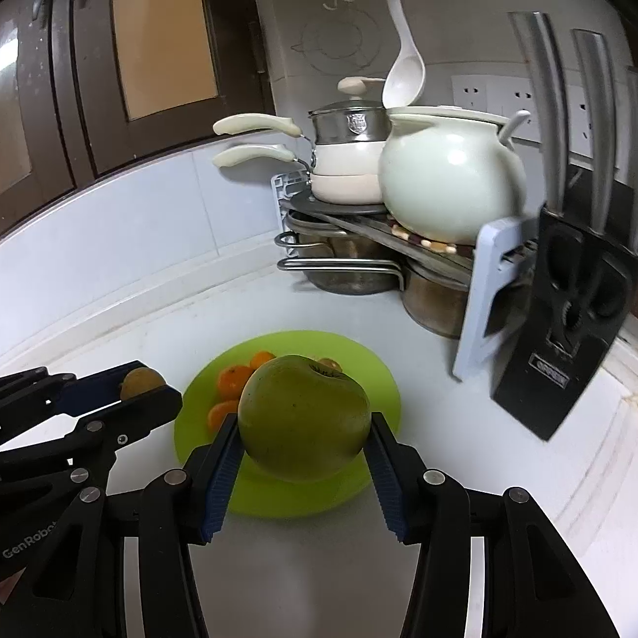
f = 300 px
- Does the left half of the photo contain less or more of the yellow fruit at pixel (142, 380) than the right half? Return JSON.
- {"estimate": "more"}
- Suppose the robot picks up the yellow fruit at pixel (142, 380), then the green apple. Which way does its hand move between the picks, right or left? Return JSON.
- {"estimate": "right"}
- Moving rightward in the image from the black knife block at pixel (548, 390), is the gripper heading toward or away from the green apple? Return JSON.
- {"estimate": "away from"}
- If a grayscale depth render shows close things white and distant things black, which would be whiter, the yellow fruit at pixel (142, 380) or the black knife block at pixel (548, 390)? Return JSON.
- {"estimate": "the yellow fruit"}
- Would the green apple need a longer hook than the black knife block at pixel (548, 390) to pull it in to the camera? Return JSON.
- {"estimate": "no"}
